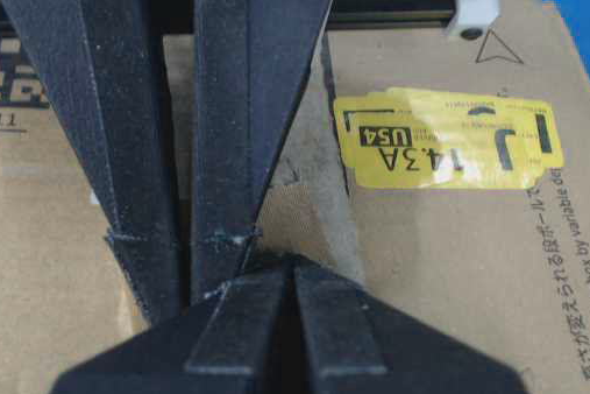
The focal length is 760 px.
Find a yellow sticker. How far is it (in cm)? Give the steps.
Position in the image: (452, 141)
Edges: (337, 137), (558, 140)
Apparent size = sqrt((558 - 337)^2 + (140 - 137)^2) = 221 px
Physical size ≈ 6.1 cm
Distance = focal length * physical size / apparent size = 760 * 6.1 / 221 = 21.0 cm
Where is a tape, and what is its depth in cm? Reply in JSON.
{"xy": [291, 222], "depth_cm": 17.7}
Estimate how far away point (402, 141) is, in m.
0.20
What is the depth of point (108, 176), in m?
0.13
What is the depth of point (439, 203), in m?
0.19
